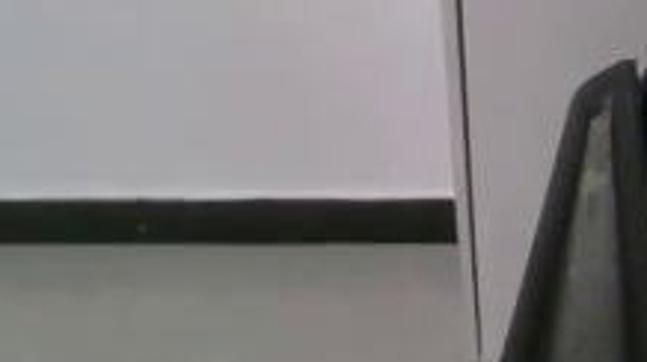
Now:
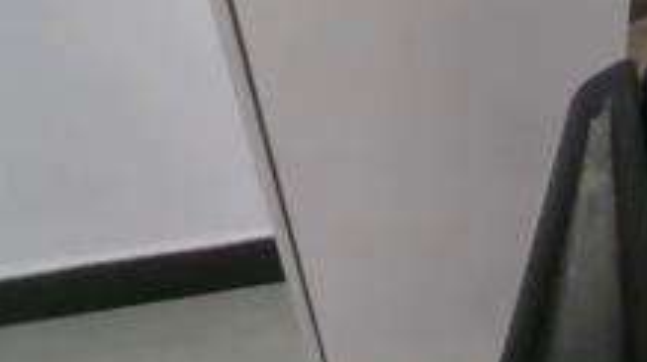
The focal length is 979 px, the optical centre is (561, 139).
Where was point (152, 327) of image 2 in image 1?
[317, 267]
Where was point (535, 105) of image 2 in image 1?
out of view
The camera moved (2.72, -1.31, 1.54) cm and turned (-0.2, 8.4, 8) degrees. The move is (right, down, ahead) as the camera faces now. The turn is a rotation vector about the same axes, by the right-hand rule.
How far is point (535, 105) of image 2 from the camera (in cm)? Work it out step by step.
Same point in image 1: out of view, so can't triangulate
Depth by eye ≈ 66.8 cm
